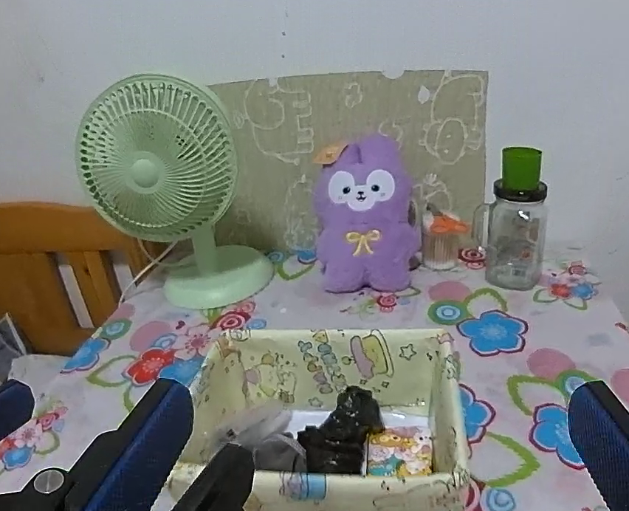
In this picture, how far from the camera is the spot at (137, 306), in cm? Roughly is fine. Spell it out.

sixty-five centimetres

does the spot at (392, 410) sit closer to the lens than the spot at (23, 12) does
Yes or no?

yes

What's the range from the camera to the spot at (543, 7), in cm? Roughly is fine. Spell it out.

fifty-two centimetres

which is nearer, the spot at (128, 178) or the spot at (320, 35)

the spot at (128, 178)

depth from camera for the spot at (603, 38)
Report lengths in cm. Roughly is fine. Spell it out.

fifty-two centimetres

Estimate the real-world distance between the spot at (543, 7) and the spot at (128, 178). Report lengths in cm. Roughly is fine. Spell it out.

sixty centimetres

